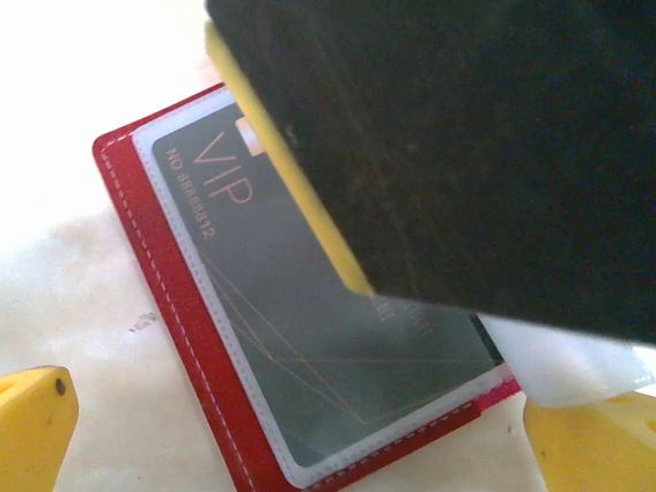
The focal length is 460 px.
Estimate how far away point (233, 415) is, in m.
0.110
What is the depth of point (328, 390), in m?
0.110
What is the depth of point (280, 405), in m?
0.109
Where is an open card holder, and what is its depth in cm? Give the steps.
Pixel: (183, 339)
Edges: (225, 90), (389, 464)
Size in the image = √((389 - 225)² + (464 - 90)²) = 408 px
Actual size ≈ 10.3 cm
Distance = focal length · actual size / size in the image = 460 · 10.3 / 408 = 11.6 cm
